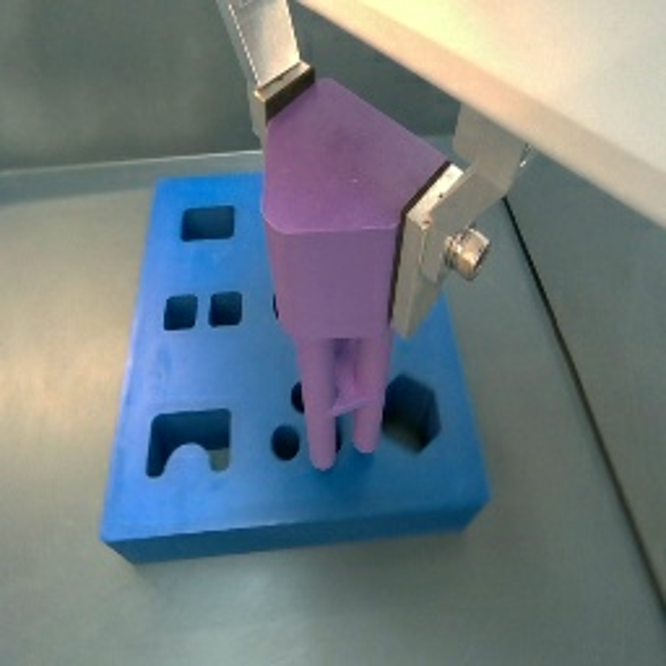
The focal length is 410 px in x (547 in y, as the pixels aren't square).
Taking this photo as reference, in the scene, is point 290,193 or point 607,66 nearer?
point 607,66

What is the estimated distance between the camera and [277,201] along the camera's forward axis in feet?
0.375

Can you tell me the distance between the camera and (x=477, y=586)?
266mm

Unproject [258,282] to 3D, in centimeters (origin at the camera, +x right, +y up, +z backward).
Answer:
(-5.0, 2.8, -30.5)

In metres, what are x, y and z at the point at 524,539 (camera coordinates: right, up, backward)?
(0.138, -0.108, -0.279)

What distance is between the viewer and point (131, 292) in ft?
1.184

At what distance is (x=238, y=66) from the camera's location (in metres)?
0.399

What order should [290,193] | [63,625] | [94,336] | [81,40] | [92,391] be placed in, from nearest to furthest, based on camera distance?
[290,193] < [63,625] < [92,391] < [94,336] < [81,40]

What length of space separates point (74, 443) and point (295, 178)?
0.897ft

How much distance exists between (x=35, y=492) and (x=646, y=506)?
0.426 meters

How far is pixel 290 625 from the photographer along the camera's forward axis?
254mm

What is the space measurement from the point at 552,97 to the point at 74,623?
31.5cm

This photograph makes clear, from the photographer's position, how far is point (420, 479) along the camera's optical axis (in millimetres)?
244

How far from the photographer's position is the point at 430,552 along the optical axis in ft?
0.900

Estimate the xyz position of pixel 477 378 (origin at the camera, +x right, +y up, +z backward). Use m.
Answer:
(0.124, -0.028, -0.332)

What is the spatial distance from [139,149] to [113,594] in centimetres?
33.0

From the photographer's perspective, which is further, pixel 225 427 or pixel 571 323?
pixel 571 323

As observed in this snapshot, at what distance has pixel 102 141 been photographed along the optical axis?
422mm

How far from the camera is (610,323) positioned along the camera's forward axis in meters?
0.314

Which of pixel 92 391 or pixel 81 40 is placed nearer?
pixel 92 391

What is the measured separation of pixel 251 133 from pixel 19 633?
37.3cm

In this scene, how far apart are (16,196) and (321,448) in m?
0.398

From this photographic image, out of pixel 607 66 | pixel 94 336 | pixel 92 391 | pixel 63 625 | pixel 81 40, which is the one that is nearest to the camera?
pixel 607 66
